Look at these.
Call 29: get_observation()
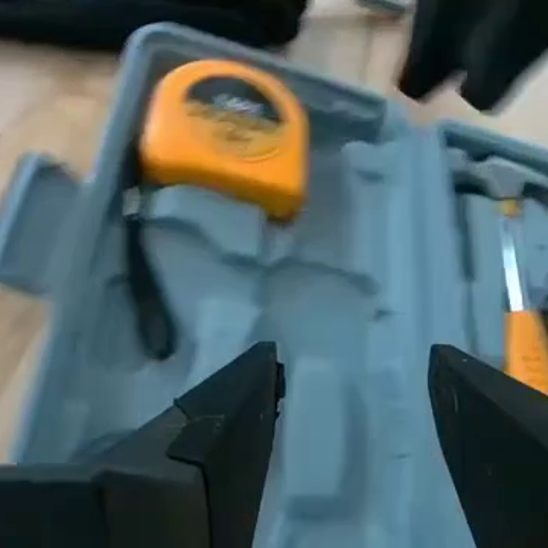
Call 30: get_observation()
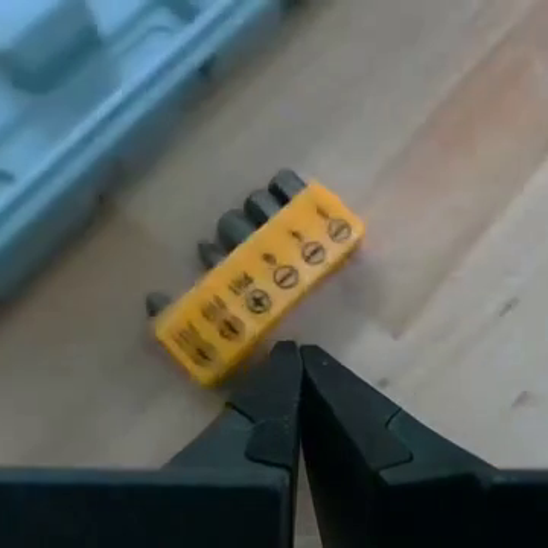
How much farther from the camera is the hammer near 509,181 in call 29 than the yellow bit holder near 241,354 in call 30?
142 millimeters
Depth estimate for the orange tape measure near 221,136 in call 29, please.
Around 186 millimeters
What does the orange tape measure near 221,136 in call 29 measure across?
Around 63 millimeters
